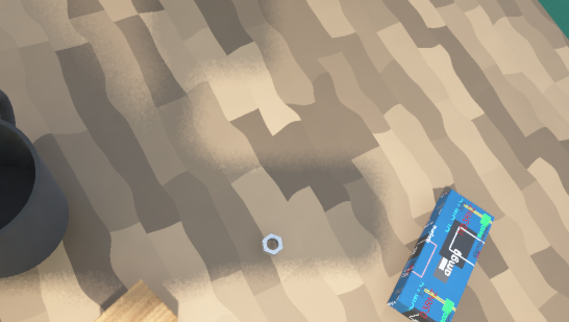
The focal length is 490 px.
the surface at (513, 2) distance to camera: 59.6 cm
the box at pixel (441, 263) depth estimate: 41.4 cm
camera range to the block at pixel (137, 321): 33.9 cm
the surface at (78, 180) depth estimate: 41.1 cm
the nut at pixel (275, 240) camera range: 41.6 cm
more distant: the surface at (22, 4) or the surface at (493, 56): the surface at (493, 56)
